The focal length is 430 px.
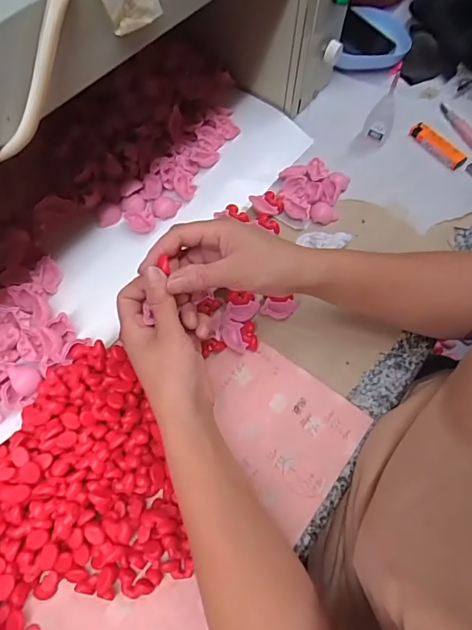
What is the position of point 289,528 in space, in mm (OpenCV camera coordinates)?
(46, 185, 372)

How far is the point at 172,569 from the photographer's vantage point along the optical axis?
34.5cm

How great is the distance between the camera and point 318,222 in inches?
19.85

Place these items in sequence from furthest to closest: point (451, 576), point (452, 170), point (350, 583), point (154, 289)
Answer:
point (452, 170)
point (350, 583)
point (154, 289)
point (451, 576)

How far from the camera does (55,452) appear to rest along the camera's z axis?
0.36m

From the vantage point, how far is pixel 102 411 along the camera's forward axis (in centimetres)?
36.9

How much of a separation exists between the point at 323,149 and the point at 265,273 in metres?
0.28

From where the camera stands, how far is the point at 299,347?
17.34 inches

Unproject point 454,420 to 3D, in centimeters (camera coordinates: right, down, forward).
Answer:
(15.9, 7.7, 31.2)

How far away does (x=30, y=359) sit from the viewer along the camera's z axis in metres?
0.40

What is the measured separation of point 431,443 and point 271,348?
0.18 m

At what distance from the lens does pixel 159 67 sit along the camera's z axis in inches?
19.79

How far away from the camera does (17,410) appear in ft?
1.27

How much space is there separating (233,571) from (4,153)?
30.7cm

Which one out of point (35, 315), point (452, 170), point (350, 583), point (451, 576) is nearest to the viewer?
point (451, 576)

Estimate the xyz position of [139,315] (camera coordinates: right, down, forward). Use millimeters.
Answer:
(-80, 1, 355)

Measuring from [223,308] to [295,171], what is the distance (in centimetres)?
19.7

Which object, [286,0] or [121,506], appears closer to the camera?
[121,506]

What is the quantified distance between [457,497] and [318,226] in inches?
12.89

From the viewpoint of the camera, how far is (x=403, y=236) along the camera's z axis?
1.660 ft

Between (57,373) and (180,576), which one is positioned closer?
(180,576)

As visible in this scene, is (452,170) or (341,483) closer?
(341,483)

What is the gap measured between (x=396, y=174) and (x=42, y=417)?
0.49 m
